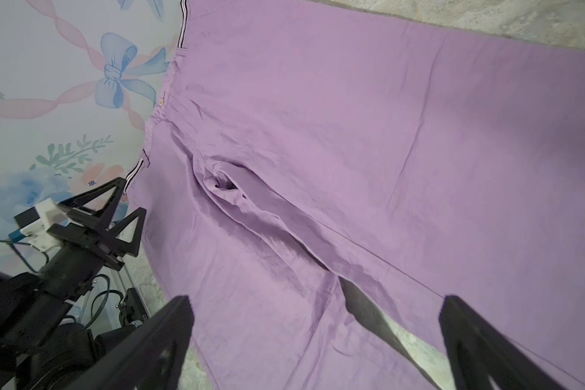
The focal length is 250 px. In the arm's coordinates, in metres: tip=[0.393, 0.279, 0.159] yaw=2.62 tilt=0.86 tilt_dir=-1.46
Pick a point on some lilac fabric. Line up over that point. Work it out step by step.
Lilac fabric: pixel (478, 167)
Where the gripper would land: (420, 260)
Error right in the picture ≈ 0.049 m
Error up in the picture ≈ 0.069 m
Picture right, in the arm's axes = (cos(yaw), sin(yaw)) = (cos(2.62), sin(2.62)) = (-0.867, 0.498)
Picture up, in the arm's axes = (-sin(yaw), cos(yaw)) = (-0.498, -0.867)
Move = error right · picture right + error up · picture up = 0.049 · (-0.867, 0.498) + 0.069 · (-0.498, -0.867) = (-0.077, -0.035) m
Target = tip + move = (0.393, 0.279) + (-0.077, -0.035) = (0.316, 0.244) m
Distance to move = √((-0.077)² + (-0.035)²) = 0.085 m
Already lined up (within 0.02 m)? 0.085 ≥ 0.02, so no
